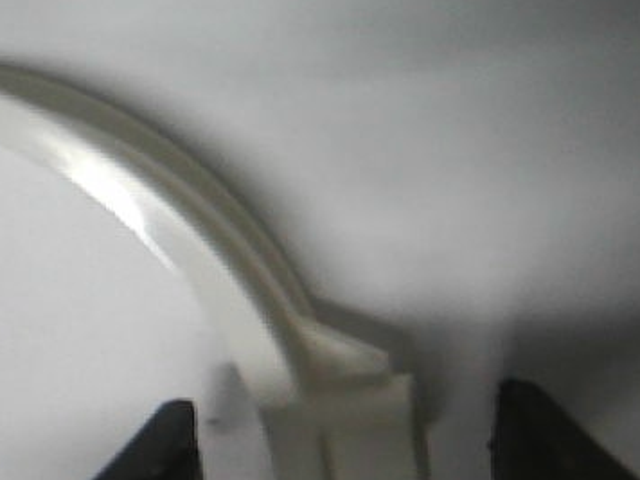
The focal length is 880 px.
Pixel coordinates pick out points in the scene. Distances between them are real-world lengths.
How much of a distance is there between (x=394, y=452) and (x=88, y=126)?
62 mm

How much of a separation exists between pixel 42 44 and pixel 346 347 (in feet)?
0.21

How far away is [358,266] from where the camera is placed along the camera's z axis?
0.13m

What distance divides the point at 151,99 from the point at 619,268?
0.07 meters

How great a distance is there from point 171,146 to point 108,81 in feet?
0.05

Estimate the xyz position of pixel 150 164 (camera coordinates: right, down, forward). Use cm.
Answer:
(-2.4, -1.1, 12.5)

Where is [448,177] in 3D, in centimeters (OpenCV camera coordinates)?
(1.9, -0.9, 12.8)

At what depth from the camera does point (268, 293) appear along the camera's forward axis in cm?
12.6

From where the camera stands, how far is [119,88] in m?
0.14

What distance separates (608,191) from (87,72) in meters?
0.08

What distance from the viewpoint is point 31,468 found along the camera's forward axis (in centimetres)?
14.7

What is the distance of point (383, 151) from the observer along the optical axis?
129 mm

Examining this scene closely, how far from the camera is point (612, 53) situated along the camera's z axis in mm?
119

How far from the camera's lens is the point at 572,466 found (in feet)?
0.30

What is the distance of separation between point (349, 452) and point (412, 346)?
1.8 centimetres

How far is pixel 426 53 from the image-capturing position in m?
0.12

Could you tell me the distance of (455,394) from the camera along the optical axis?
0.438 ft

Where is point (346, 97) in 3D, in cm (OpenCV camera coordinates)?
(0.4, -2.1, 12.9)
